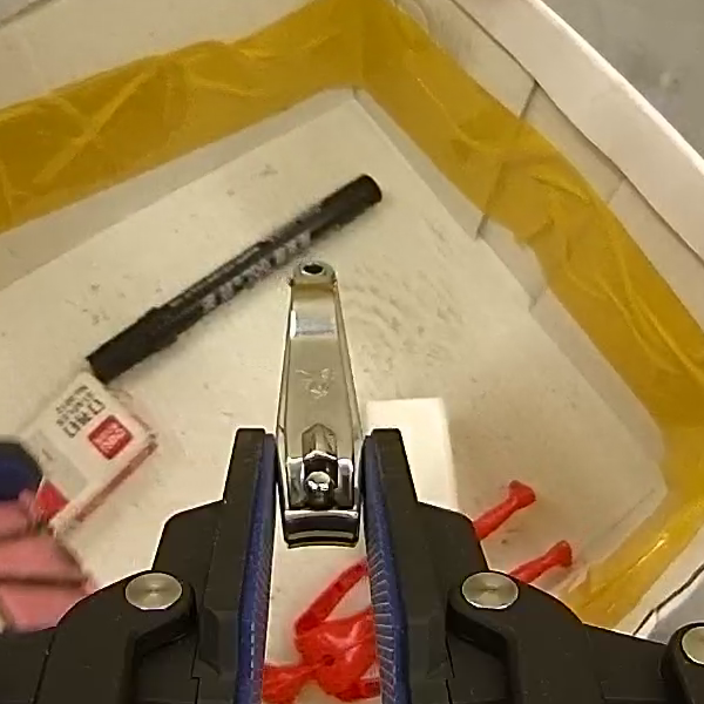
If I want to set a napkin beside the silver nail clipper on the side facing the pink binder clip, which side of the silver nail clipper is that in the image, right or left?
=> left
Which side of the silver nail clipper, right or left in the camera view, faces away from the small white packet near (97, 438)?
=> right
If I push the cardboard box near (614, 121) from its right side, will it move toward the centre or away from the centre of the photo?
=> toward the centre
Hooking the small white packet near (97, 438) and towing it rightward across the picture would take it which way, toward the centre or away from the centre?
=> toward the centre
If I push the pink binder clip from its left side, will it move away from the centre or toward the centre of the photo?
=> toward the centre
